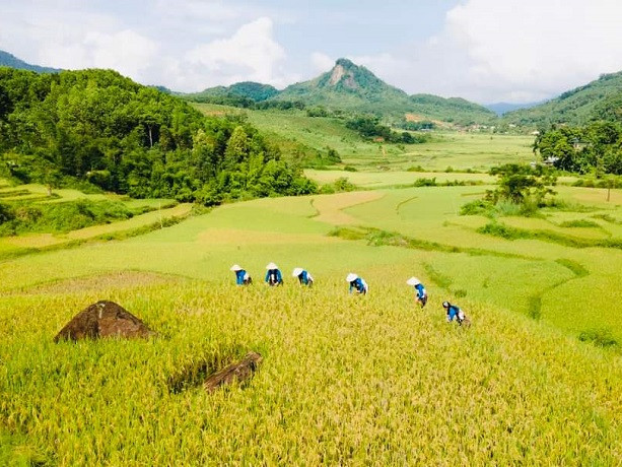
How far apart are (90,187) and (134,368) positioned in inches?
2366

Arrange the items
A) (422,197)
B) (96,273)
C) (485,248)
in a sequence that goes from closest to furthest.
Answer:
(96,273) < (485,248) < (422,197)

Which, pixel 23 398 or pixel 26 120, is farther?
pixel 26 120

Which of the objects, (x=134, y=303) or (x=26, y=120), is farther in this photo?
(x=26, y=120)

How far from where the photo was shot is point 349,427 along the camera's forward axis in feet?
23.3

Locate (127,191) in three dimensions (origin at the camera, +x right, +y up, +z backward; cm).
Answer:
(-2795, 641, -6650)

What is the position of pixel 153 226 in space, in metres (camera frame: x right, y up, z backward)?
(-16.69, 0.70, -46.38)

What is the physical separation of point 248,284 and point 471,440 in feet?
32.1

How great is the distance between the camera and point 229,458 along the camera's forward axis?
6409 millimetres

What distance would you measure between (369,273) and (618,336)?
44.7ft

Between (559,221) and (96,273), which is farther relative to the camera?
(559,221)

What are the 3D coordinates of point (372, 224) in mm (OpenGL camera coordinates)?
(6195, 864, -43673)

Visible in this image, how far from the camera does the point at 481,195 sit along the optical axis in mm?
60382

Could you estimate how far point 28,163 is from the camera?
60185mm

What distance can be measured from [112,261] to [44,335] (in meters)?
20.8

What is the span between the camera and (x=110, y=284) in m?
24.7

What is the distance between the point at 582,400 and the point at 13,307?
617 inches

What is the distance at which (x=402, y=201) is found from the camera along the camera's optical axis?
5863cm

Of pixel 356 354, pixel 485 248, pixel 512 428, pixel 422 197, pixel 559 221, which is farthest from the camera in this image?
pixel 422 197

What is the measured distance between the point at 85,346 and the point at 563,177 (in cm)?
8617

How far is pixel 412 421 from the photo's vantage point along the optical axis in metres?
7.45

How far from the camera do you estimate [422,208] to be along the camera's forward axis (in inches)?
2121

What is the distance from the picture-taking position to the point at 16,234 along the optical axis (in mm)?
40345
